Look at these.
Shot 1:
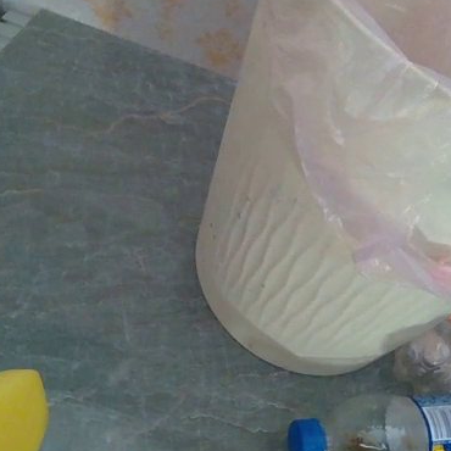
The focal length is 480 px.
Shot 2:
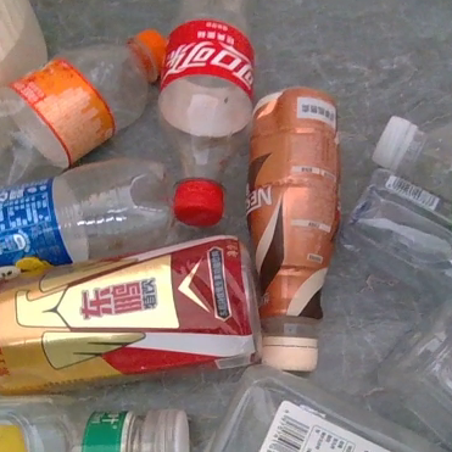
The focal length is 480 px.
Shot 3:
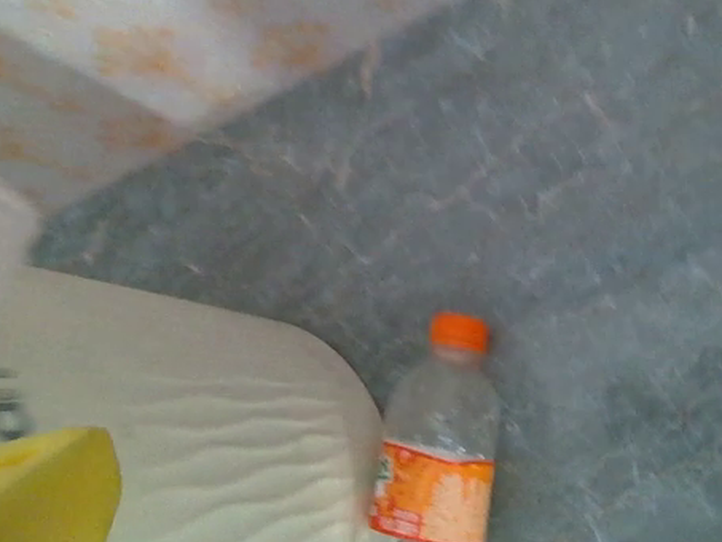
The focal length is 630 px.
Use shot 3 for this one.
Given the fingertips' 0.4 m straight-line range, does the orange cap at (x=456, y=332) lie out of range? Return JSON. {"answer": false}
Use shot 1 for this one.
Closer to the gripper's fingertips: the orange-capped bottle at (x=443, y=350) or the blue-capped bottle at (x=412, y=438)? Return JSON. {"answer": "blue-capped bottle"}
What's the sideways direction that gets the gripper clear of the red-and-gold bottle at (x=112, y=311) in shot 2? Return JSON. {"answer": "right"}
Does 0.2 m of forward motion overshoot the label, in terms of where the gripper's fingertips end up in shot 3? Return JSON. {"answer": true}
